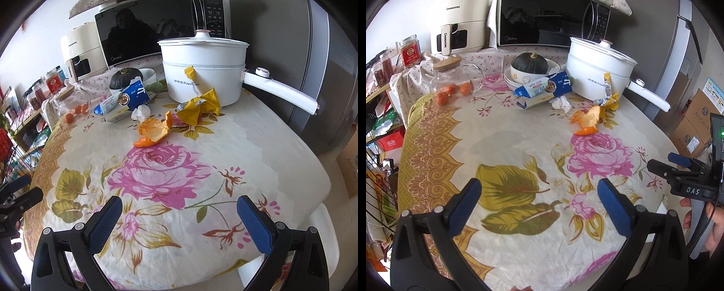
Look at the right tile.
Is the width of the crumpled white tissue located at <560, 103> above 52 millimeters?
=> No.
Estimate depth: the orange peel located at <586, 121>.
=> Approximately 306 millimeters.
